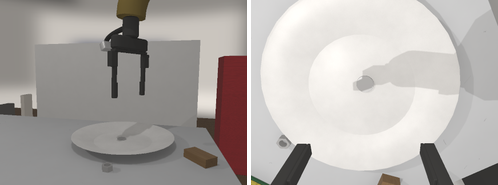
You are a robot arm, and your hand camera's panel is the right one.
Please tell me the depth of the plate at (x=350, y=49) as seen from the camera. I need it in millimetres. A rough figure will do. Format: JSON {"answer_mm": 240}
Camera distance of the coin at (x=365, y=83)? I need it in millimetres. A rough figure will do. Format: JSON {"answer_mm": 255}
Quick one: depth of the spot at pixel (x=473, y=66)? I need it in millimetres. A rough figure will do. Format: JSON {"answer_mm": 249}
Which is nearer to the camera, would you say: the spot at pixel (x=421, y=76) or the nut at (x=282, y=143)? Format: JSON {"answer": "spot at pixel (x=421, y=76)"}
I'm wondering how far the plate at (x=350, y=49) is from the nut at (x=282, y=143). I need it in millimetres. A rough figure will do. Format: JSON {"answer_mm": 194}
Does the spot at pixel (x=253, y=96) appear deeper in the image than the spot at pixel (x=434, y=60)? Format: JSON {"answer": true}
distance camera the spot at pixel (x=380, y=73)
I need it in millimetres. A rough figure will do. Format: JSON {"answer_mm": 252}
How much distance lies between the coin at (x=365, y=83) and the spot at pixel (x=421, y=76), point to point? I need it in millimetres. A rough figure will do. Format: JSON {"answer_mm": 80}
